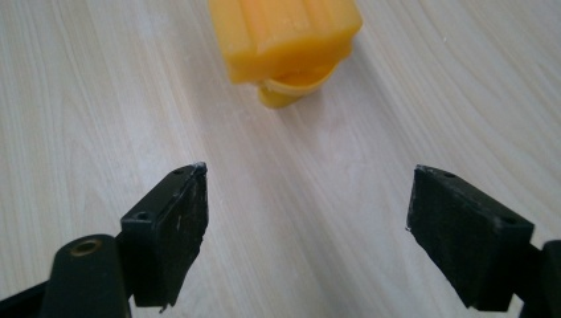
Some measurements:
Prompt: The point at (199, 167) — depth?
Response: 0.093 m.

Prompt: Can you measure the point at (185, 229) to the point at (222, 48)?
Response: It's about 0.089 m.

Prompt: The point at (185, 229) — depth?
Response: It's 0.080 m away.

